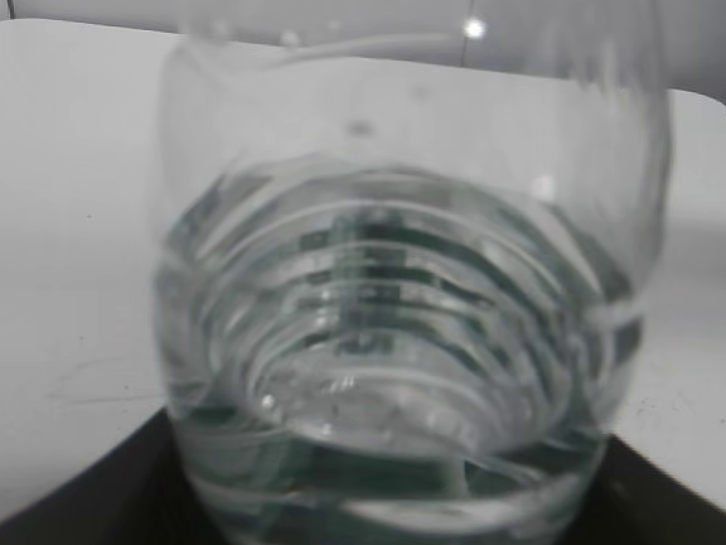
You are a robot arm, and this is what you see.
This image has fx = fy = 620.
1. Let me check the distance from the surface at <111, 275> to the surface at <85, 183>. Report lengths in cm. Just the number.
7.7
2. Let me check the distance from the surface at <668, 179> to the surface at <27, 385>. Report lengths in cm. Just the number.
28.6
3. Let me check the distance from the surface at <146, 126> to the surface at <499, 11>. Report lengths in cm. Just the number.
24.0
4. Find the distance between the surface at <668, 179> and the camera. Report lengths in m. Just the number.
0.305
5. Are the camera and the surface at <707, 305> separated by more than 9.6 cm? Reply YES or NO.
YES
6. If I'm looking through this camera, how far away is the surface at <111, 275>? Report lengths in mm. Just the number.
222
